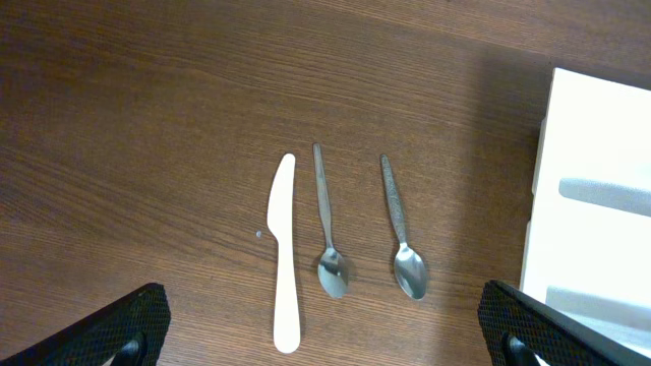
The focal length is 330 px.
The white knife is positioned to the gripper's left.
Horizontally, the steel spoon seen at (410, 268) is offset from the gripper to the right.
The gripper's remaining advance to be level with the steel spoon seen at (410, 268) is 6.4 inches.
